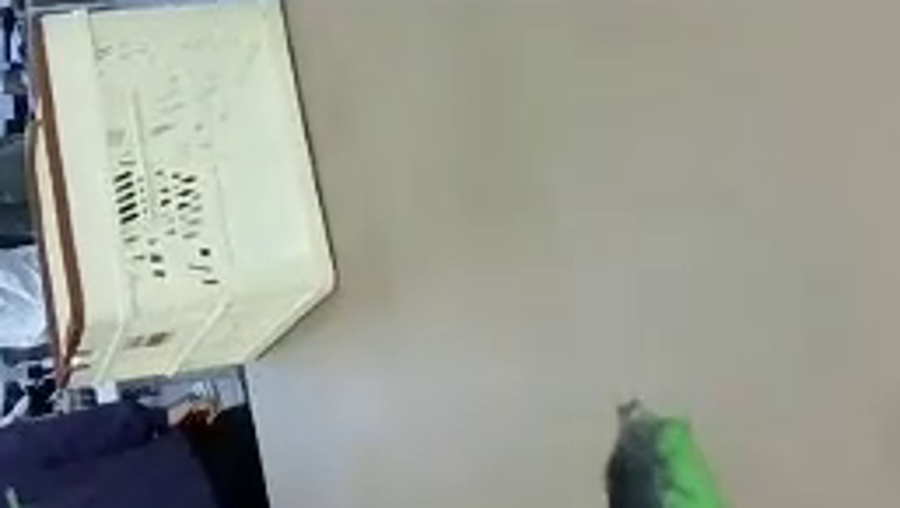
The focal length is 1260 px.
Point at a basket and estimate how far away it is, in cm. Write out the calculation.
Location: (173, 187)
Opposite edges: (37, 204), (308, 167)
Size in the image = sqrt((308 - 37)^2 + (204 - 167)^2) = 274 px
Actual size: about 21.1 cm
Depth = focal length * actual size / size in the image = 1260 * 21.1 / 274 = 97.0 cm
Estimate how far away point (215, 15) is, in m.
1.011
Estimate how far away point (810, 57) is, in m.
0.395
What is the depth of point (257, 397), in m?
1.309
